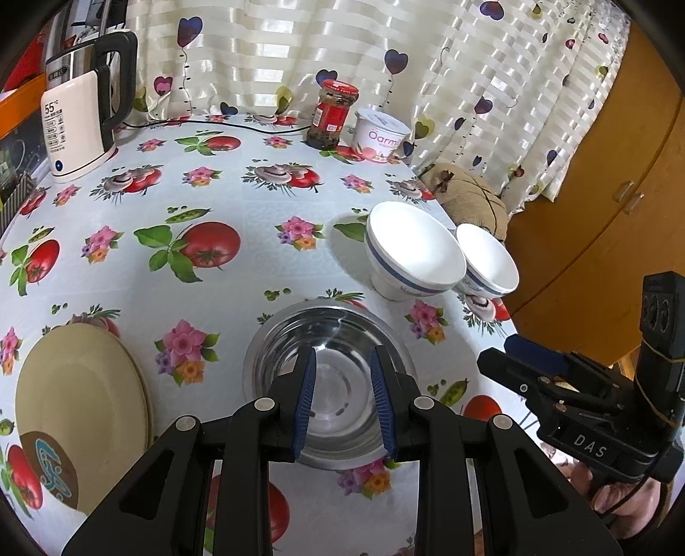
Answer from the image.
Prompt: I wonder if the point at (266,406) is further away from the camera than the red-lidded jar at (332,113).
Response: No

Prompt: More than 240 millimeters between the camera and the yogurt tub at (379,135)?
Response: Yes

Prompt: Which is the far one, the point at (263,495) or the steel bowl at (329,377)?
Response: steel bowl at (329,377)

